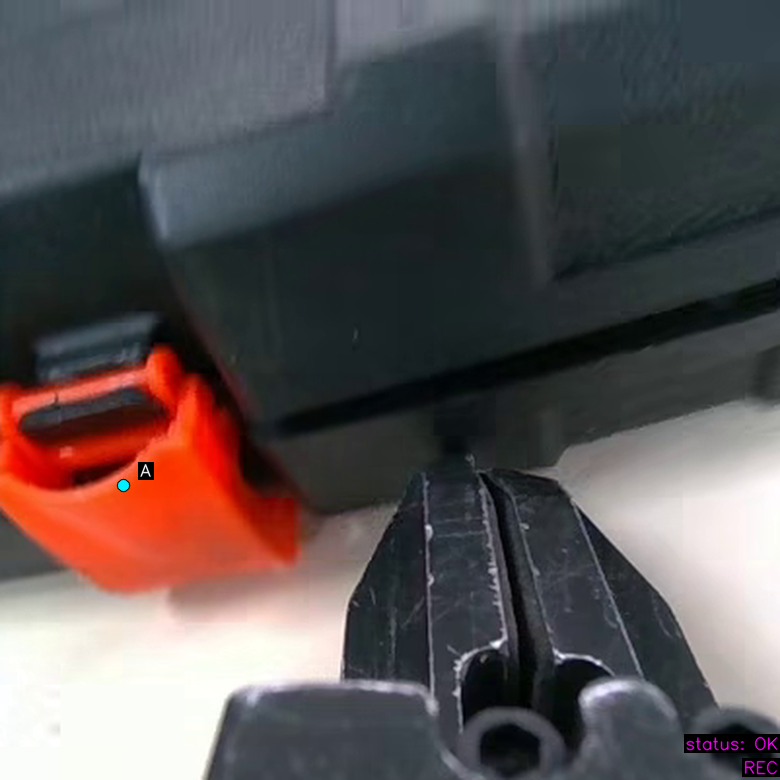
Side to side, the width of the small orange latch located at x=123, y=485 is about 0.027 m.
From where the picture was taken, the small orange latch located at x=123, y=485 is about 0.082 m away.
